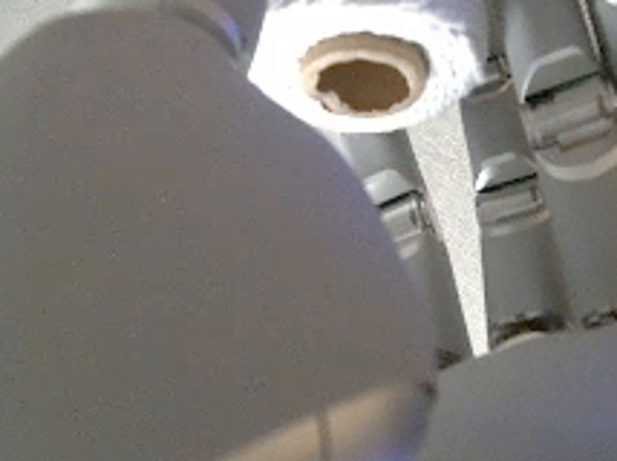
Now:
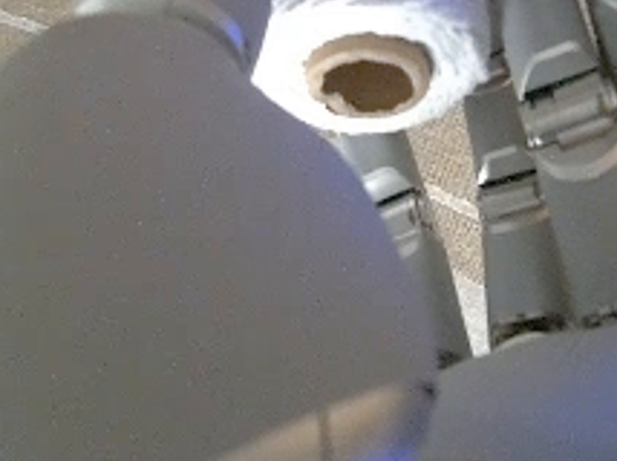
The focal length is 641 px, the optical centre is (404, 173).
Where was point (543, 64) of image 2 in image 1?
moved
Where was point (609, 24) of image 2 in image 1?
moved
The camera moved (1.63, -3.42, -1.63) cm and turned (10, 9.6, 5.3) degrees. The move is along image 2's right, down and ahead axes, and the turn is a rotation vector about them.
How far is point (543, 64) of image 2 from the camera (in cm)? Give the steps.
Match in image 1: it moved, so can't triangulate
Estimated depth ≈ 11.0 cm
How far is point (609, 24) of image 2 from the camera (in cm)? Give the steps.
Match in image 1: it moved, so can't triangulate
Estimated depth ≈ 11.0 cm
